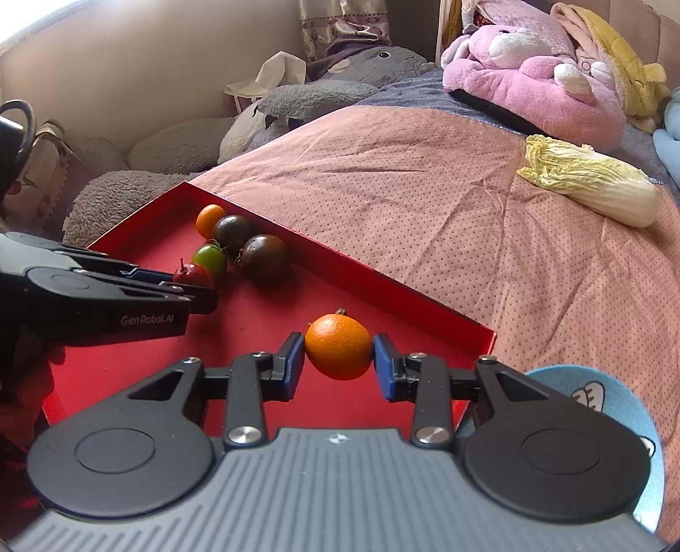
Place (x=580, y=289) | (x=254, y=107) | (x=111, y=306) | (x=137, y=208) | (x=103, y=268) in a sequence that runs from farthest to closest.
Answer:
(x=254, y=107) → (x=137, y=208) → (x=580, y=289) → (x=103, y=268) → (x=111, y=306)

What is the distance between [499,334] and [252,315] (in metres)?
0.189

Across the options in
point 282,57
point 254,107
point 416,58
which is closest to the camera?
point 254,107

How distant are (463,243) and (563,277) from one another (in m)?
0.108

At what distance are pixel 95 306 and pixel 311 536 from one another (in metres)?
0.110

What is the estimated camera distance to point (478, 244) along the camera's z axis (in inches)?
10.84

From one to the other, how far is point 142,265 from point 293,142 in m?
0.251

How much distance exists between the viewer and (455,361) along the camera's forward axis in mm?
202

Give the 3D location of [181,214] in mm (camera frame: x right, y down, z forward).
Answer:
(-174, -57, 315)

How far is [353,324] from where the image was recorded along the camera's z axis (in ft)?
0.445

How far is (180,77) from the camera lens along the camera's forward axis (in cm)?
93.6

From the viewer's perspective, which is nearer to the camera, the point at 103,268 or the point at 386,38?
the point at 103,268

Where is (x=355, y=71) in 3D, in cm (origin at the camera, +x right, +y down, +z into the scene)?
(5.7, -73.7, 104.2)

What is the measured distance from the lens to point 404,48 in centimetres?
120.3

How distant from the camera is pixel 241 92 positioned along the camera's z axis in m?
1.080

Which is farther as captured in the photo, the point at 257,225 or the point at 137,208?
the point at 137,208

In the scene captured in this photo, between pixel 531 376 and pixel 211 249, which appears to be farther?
pixel 211 249

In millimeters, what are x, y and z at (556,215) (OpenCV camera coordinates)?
(247, -58, 299)

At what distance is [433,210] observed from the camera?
311 mm

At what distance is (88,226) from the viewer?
529mm

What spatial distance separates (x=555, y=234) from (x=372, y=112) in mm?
333

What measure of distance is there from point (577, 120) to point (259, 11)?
1.299 m

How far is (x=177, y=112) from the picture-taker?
997mm
